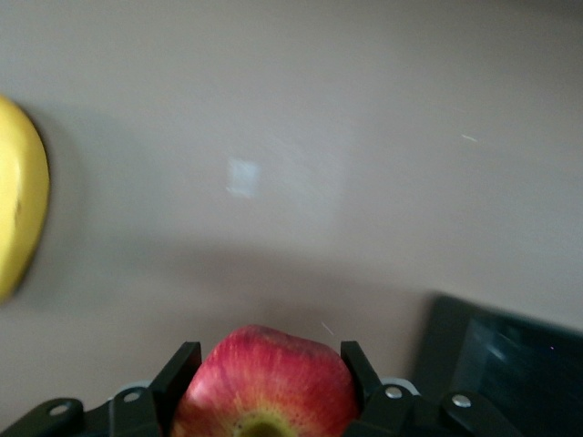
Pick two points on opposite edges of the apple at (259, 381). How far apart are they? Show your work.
Actual span: about 5.7 cm
Edge pixels: (191, 381), (352, 381)
Span in the image = 352 - 191 = 161 px
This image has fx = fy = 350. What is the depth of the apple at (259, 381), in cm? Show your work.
Depth = focal length * actual span / span in the image = 350 * 5.7 / 161 = 12.4 cm
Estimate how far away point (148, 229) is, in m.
0.311
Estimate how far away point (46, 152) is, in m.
0.303
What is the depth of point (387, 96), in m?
0.318
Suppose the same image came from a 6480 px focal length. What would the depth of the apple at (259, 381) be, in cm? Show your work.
Depth = focal length * actual span / span in the image = 6480 * 5.7 / 161 = 229.4 cm
